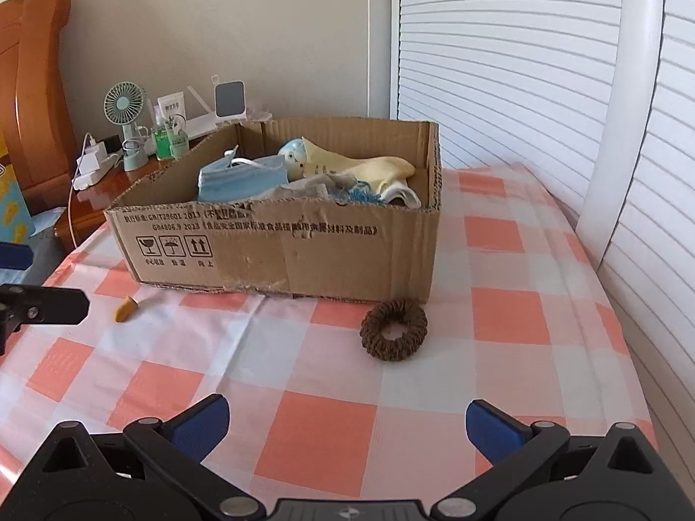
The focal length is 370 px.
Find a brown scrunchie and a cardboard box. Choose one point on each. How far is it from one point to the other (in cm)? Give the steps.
Brown scrunchie: at (404, 311), depth ≈ 23.8 cm
Cardboard box: at (296, 246), depth ≈ 23.0 cm
Offset across the image ≈ 8.0 cm
Depth offset = 23.8 - 23.0 = 0.8 cm
Distance = sqrt(offset across the image^2 + depth offset^2) = sqrt(8.0^2 + 0.8^2) = 8.0 cm
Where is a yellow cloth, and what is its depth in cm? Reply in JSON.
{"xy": [381, 170], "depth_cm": 34.5}
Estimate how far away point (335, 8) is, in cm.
70.4
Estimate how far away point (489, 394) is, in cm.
19.9
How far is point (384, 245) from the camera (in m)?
0.219
